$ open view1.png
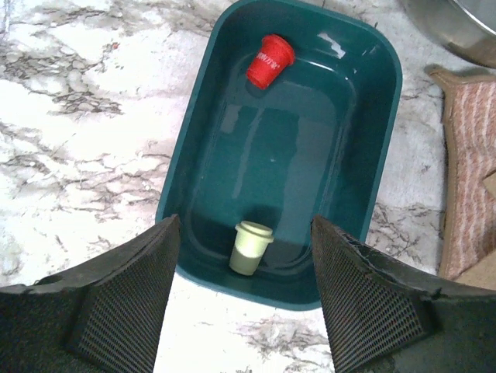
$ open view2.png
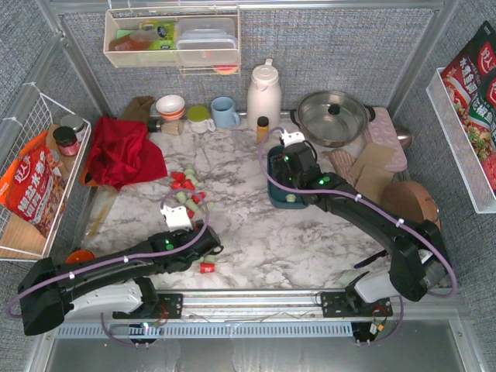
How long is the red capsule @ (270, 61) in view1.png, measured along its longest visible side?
4.9 centimeters.

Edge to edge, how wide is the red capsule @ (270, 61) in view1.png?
2.9 centimeters.

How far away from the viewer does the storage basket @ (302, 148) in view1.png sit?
30.7 centimeters.

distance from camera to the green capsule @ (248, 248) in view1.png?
26.7 centimeters.

